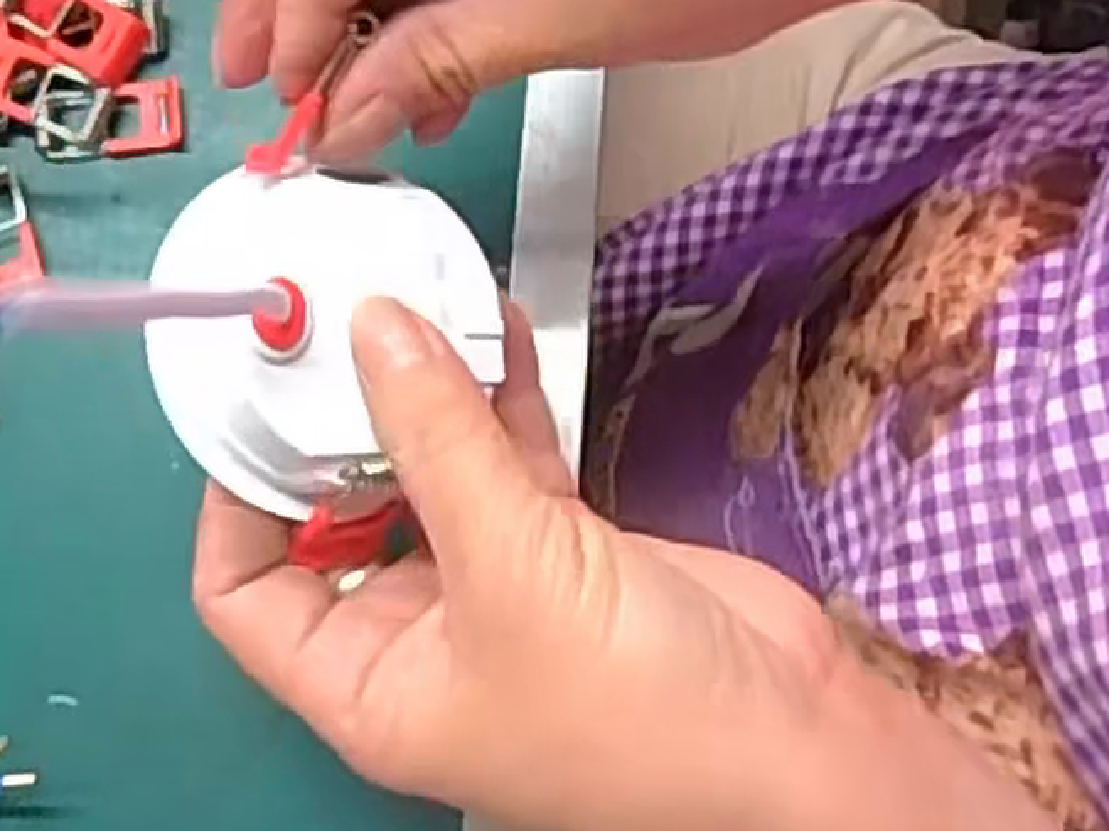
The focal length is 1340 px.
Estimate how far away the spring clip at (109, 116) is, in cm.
33.7
